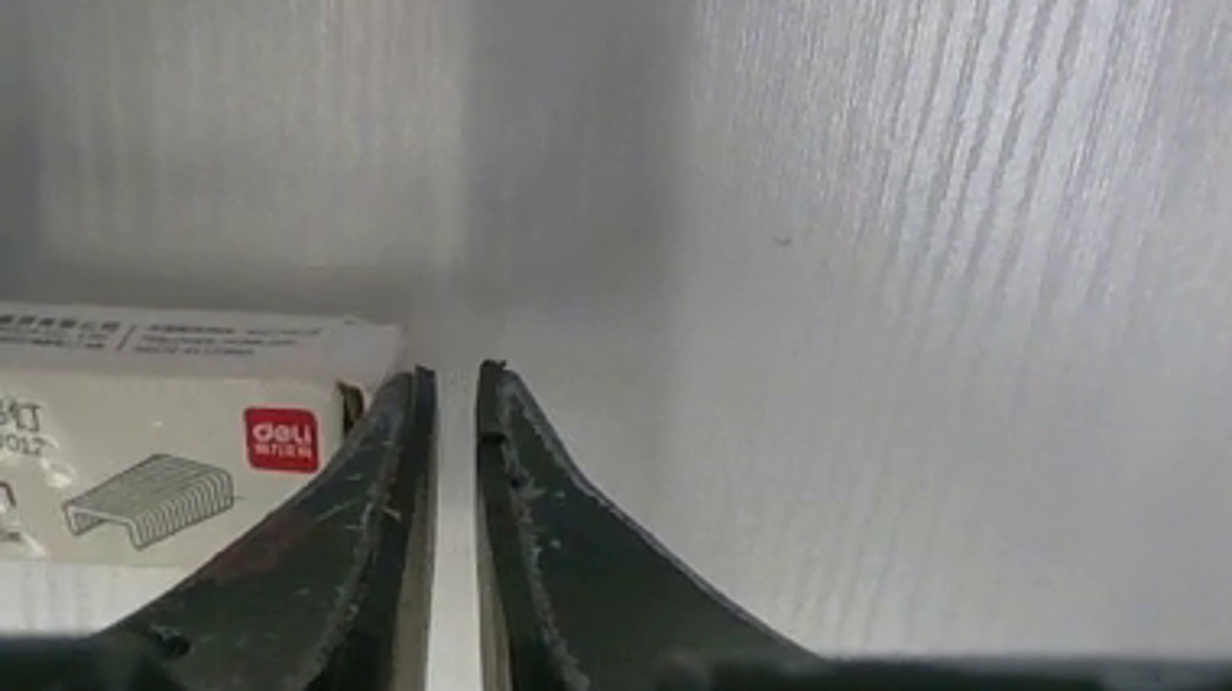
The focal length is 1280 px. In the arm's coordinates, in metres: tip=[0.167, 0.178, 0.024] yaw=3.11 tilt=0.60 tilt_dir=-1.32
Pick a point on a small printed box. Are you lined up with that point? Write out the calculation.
Small printed box: pixel (121, 439)
Where the gripper would land if lowered vertically: (474, 357)
Gap right in the picture ≈ -0.039 m
Gap up in the picture ≈ -0.005 m
Picture right, in the arm's axes = (cos(yaw), sin(yaw)) = (cos(3.11), sin(3.11)) = (-1.000, 0.032)
Picture up, in the arm's axes = (-sin(yaw), cos(yaw)) = (-0.032, -1.000)
Move = gap right × picture right + gap up × picture up = -0.039 × (-1.000, 0.032) + (-0.005) × (-0.032, -1.000) = (0.039, 0.004) m
Goal = tip + move = (0.167, 0.178) + (0.039, 0.004) = (0.206, 0.182) m
Length of the move = √(0.039² + 0.004²) = 0.039 m
Lined up (within 0.02 m)? 0.039 ≥ 0.02, so no
